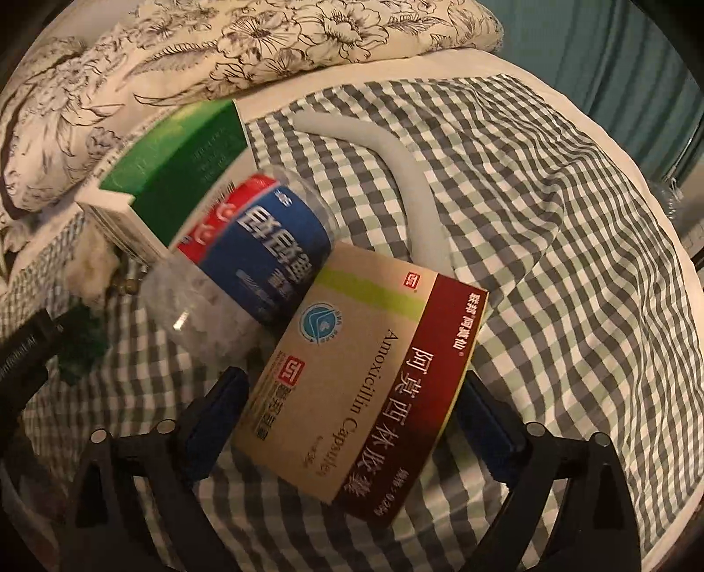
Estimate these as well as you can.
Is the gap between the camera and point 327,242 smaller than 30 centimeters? yes
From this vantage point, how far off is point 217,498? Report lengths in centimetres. 10.0
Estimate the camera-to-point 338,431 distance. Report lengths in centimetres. 8.8
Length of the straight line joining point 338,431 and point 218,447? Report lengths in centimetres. 4.4
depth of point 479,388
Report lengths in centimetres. 8.7
